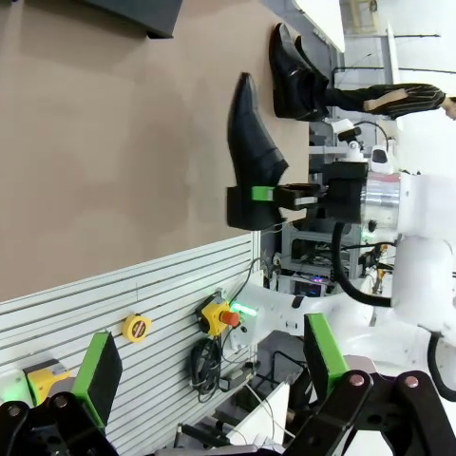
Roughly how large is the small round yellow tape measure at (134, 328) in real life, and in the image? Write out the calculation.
Real span: about 5.8 cm
Endpoints: (129, 339), (141, 315)
Span in pixels = sqrt((141 - 129)^2 + (339 - 315)^2) = 27 px
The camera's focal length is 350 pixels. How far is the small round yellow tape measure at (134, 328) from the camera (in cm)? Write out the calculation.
Depth = focal length * real span / span in pixels = 350 * 5.8 / 27 = 75.2 cm
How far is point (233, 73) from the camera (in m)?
0.691
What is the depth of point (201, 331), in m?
0.944
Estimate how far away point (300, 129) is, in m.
0.991
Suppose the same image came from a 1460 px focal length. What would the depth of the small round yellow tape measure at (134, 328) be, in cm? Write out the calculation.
Depth = focal length * real span / span in pixels = 1460 * 5.8 / 27 = 313.6 cm
